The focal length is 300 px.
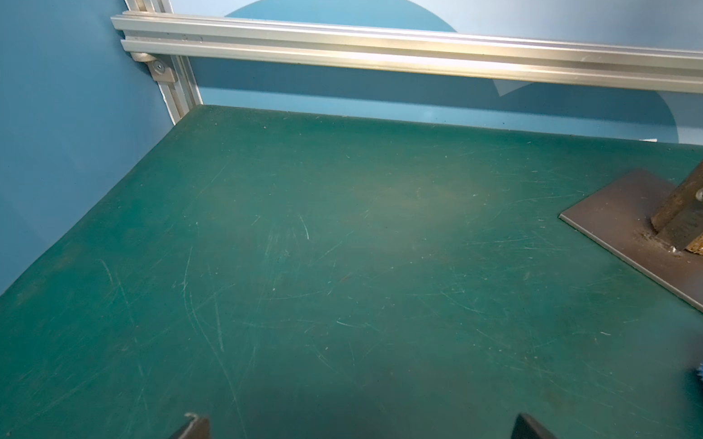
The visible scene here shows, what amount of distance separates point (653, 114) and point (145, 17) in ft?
1.974

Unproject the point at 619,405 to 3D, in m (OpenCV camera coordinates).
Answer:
(0.154, 0.100, 0.163)

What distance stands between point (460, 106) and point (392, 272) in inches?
10.56

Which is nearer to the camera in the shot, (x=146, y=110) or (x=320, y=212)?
(x=320, y=212)

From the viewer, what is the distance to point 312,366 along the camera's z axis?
0.176 m

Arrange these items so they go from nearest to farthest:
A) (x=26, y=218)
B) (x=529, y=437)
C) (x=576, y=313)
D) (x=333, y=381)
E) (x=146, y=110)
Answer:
1. (x=529, y=437)
2. (x=333, y=381)
3. (x=576, y=313)
4. (x=26, y=218)
5. (x=146, y=110)

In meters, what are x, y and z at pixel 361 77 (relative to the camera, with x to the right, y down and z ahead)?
(0.013, -0.165, 0.388)

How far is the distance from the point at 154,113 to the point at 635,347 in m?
0.524

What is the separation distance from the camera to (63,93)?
0.294m

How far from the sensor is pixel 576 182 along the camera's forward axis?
29.5 cm

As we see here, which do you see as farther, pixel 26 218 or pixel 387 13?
pixel 387 13

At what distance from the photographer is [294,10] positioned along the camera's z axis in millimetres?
358

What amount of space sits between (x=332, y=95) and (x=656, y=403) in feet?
1.321

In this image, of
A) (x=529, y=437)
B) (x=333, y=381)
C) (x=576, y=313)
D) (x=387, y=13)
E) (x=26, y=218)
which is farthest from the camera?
(x=387, y=13)

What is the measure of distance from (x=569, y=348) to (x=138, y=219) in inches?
13.36

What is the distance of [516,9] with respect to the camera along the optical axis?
327mm

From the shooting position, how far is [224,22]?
0.350m

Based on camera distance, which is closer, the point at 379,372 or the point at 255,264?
the point at 379,372

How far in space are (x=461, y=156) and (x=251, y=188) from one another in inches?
8.62

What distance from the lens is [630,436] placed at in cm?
15.3

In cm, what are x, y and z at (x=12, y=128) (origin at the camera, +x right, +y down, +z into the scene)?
(-27.1, -6.8, 25.6)

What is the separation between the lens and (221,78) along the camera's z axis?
0.407 meters

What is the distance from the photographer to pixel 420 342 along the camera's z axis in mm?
186
